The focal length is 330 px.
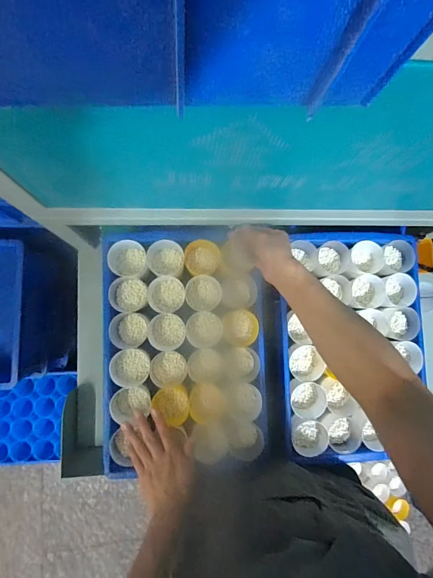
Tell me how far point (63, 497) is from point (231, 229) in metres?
1.20

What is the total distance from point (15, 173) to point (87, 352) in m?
0.41

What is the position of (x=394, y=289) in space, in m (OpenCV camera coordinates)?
(0.355, 0.001, 0.653)

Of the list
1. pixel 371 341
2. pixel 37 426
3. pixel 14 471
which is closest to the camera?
pixel 371 341

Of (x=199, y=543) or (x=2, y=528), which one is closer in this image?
(x=199, y=543)

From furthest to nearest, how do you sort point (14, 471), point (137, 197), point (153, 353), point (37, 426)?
point (14, 471) > point (37, 426) > point (153, 353) > point (137, 197)

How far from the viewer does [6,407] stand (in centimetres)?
101.2

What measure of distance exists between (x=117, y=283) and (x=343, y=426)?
484 millimetres

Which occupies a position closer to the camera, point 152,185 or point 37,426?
point 152,185

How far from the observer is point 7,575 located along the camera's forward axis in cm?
117.4

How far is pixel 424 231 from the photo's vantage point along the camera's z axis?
669 mm

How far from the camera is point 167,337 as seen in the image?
0.59 m

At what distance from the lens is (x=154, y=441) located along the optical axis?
53.0 centimetres

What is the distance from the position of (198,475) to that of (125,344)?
0.24 meters

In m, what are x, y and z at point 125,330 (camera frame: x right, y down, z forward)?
(-0.160, 0.074, 0.586)

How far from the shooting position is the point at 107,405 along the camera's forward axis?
53.7cm

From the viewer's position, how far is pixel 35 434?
1002 mm

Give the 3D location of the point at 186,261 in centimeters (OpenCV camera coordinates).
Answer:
(-5.5, -5.0, 60.2)

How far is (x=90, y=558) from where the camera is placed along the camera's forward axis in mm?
1233

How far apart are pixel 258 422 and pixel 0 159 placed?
1.682 ft

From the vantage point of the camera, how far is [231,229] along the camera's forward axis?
58.2 cm

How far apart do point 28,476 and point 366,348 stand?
129.3 centimetres

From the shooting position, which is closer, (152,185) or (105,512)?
(152,185)
